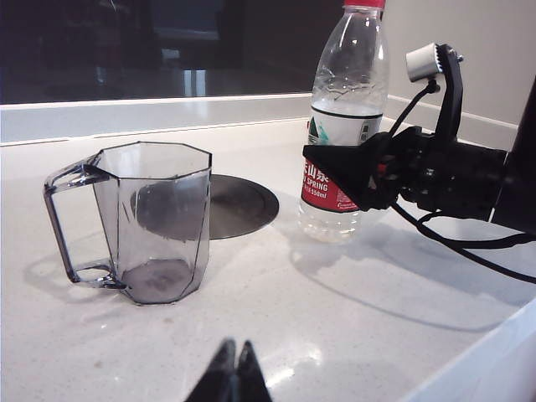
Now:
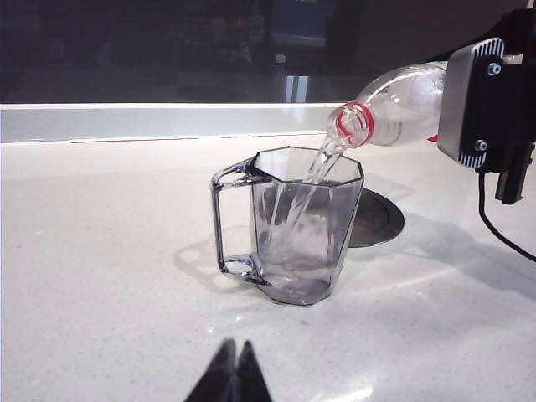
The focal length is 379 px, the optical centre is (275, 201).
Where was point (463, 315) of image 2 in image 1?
[323, 287]
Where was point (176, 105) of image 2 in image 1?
[36, 104]
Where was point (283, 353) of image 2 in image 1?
[142, 354]
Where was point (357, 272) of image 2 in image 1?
[228, 262]
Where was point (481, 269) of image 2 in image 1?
[344, 243]
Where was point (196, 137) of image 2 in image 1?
[65, 139]
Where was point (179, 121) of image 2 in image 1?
[42, 122]
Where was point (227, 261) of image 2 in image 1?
[81, 269]
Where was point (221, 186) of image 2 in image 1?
[53, 188]
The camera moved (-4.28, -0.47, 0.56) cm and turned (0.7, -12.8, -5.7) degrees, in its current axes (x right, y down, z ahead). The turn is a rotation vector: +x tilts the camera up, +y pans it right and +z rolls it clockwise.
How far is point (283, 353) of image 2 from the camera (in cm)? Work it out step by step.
In image 1: (142, 354)
Lens distortion: small
Corrected for the turn = (142, 354) rotated by (-0.7, 12.8, 5.7) degrees = (217, 342)
Parallax in x = 217 - 283 = -66 px
Pixels from centre = 217 - 275 = -58 px
Depth = (focal length * move right - pixels from centre * move ahead) / parallax = (379 * (-4.28) - (-58) * 0.56) / (-66) = (-1622.12 - (-32.48)) / (-66) = -1589.64 / (-66) = 24.1 cm
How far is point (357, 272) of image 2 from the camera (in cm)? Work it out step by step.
In image 1: (228, 262)
Lens distortion: small
Corrected for the turn = (228, 262) rotated by (-0.7, 12.8, 5.7) degrees = (307, 266)
Parallax in x = 307 - 357 = -50 px
Pixels from centre = 307 - 275 = 32 px
Depth = (focal length * move right - pixels from centre * move ahead) / parallax = (379 * (-4.28) - 32 * 0.56) / (-50) = (-1622.12 - 17.92) / (-50) = -1640.04 / (-50) = 32.8 cm
